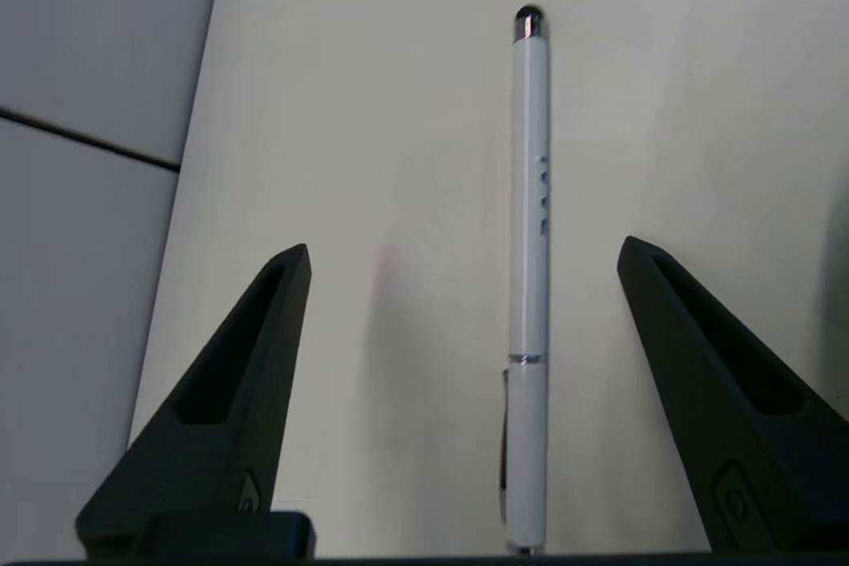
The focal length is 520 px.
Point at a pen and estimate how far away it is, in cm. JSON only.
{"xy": [529, 251], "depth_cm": 13.7}
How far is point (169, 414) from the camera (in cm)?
7.4
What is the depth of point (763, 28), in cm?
11.8
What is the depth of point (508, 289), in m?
0.14
